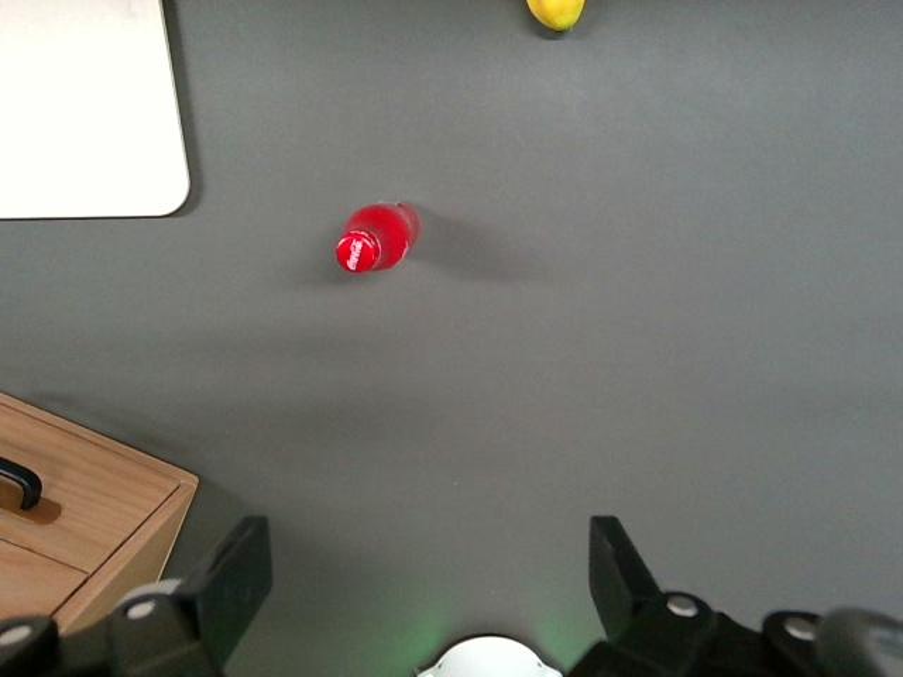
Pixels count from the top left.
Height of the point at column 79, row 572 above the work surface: 15.9 cm
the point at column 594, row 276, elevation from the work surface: 0.0 cm
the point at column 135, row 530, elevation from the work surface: 9.6 cm
